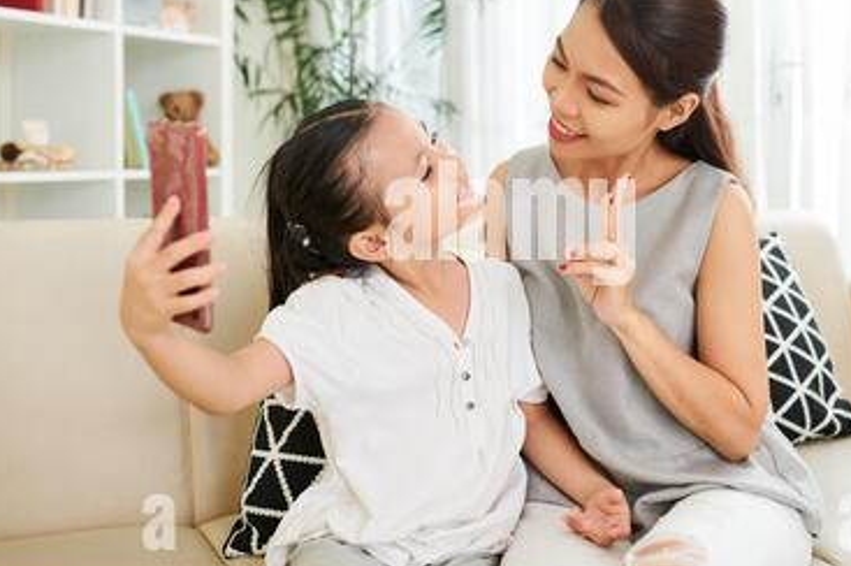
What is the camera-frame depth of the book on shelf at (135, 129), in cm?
313.1
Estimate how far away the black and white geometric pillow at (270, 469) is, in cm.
145.7
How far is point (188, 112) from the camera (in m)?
3.31
